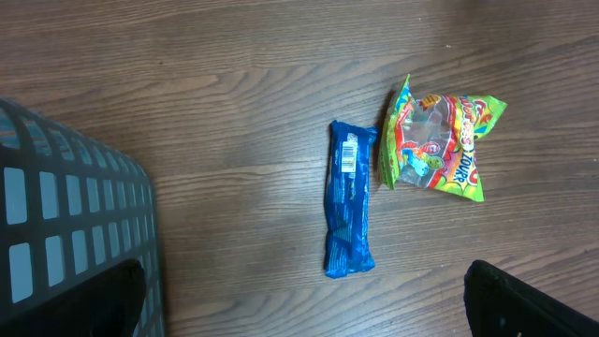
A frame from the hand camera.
<question>How far should I advance the hand so its fingertips are level with the white barcode label? Report lengths in cm. A rough figure will do.</question>
<answer>Around 27 cm.</answer>
<question>How far does the TCP still need to travel forward to reach the level of the blue bar wrapper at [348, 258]? Report lengths in cm. A rough figure will do.</question>
<answer>Around 20 cm.</answer>
<question>lateral offset of the white barcode label from the gripper fingers? Report lengths in cm. A rough figure will do.</question>
<answer>6 cm to the right.</answer>
<question>Gripper needs to go left or right to reach the blue bar wrapper?</question>
<answer>Right.</answer>
